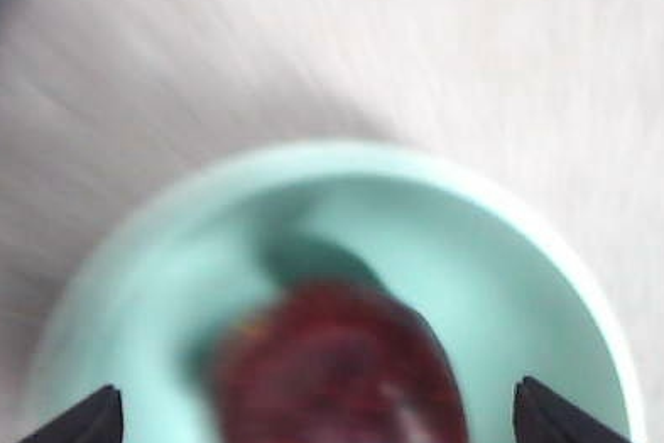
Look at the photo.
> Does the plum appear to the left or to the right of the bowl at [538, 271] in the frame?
left
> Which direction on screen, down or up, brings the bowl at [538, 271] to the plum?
down
